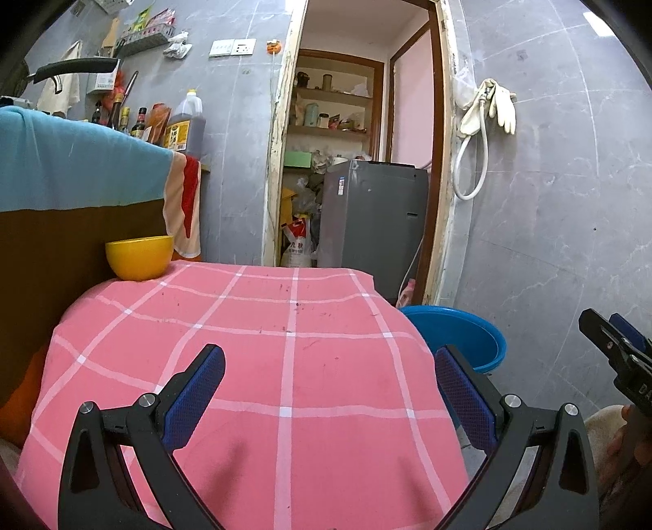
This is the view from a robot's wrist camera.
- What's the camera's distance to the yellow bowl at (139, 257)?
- 30.9 cm
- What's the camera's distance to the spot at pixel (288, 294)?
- 38.0 cm
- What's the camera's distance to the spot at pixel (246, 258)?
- 85.6 cm
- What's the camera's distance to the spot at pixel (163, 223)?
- 49.0 cm
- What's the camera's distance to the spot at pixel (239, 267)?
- 48.0 cm
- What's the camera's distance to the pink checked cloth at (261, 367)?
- 20.2 cm
